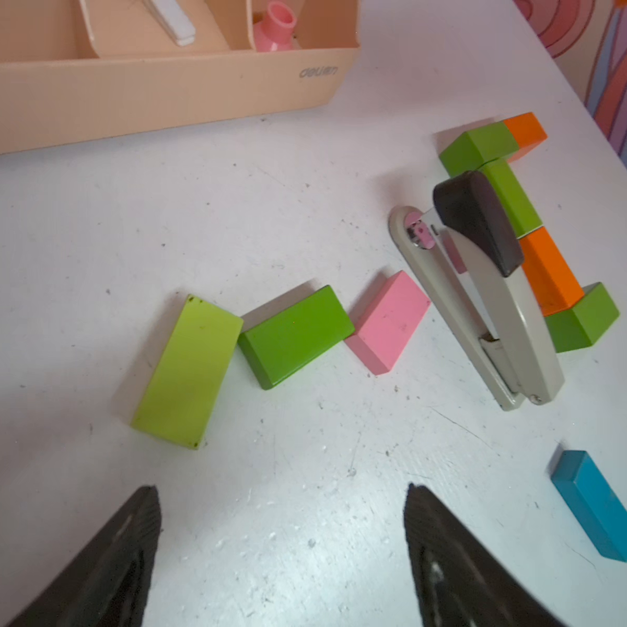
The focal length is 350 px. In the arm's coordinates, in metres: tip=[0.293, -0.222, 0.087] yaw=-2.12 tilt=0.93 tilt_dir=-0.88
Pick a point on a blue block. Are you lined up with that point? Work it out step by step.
Blue block: pixel (593, 504)
Going straight down, the gripper lands at: (217, 489)
Gap right in the image ≈ 0.241 m
Gap up in the image ≈ -0.015 m
Image right, in the arm's axes = (cos(yaw), sin(yaw)) = (cos(-2.12), sin(-2.12)) = (-0.522, -0.853)
Image up, in the arm's axes = (-sin(yaw), cos(yaw)) = (0.853, -0.522)
Move = gap right × image right + gap up × image up = 0.241 × (-0.522, -0.853) + (-0.015) × (0.853, -0.522) = (-0.139, -0.198) m
Target = tip + move = (0.293, -0.222) + (-0.139, -0.198) = (0.154, -0.420) m
Distance to move = √((-0.139)² + (-0.198)²) = 0.242 m
Lined up (within 0.02 m)? 0.242 ≥ 0.02, so no
